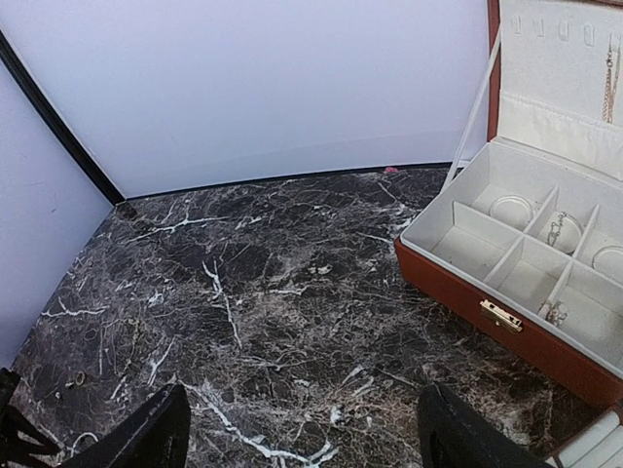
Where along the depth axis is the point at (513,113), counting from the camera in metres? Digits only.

0.293

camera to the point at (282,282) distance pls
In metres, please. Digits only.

0.385

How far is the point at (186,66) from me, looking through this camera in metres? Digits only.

0.451

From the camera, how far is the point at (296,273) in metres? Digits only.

0.387

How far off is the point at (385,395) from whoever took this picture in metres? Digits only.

0.253

